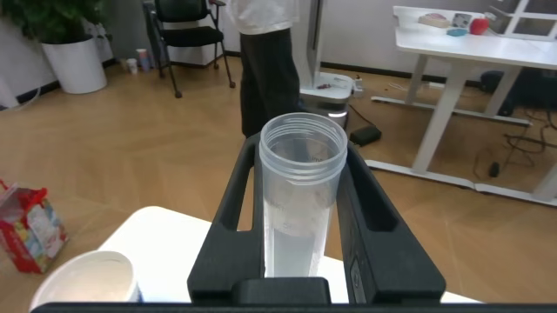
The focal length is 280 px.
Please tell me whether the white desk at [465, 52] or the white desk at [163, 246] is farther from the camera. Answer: the white desk at [465, 52]
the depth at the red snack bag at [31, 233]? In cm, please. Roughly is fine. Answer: roughly 99 centimeters
